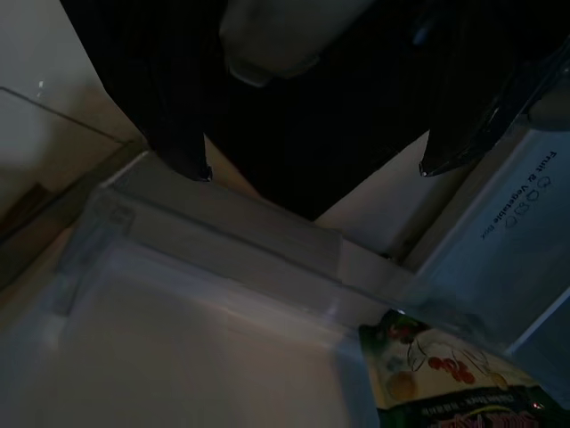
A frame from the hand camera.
**Pick the nearer of the surface at <367, 398> and the surface at <552, 196>.**
surface at <367, 398>

**How far back from the lens is the surface at <150, 276> in centimetres?**
32

**What's the camera's distance to the surface at <448, 364> in centimetres?**
32

**how far away is the surface at <424, 405> from the camera in this shot
Measure in centimetres.**
30

**Tell me the distance between the camera and the surface at <102, 54>. Measure in centimetres.**
7

